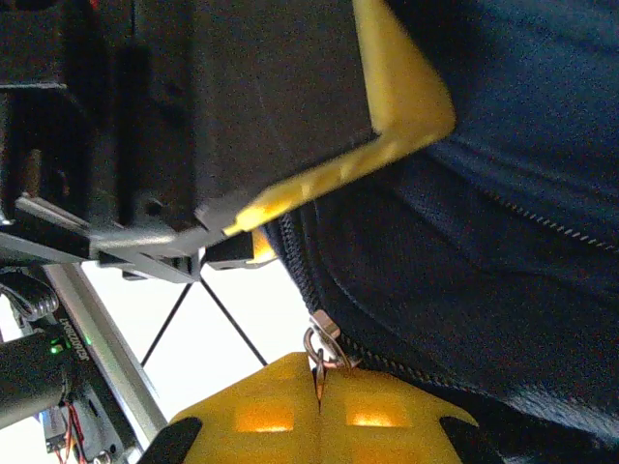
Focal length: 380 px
1. camera to pixel (30,130) distance pls
Give it in centimeters. Just the number.
6.2
2. How far is pixel (218,133) from where the picture was taken, in centimeters? Just the number.
6.9
3. How far does pixel (342,14) lie from the point of view of this shot, in centimeters? Just the number.
7.7
4. Distance from pixel (218,133) to pixel (70,256), in centimeters? Just the number.
4.0
5. Checking: how far is pixel (70,256) from my camera right now, in centimeters? Just the number.
7.7
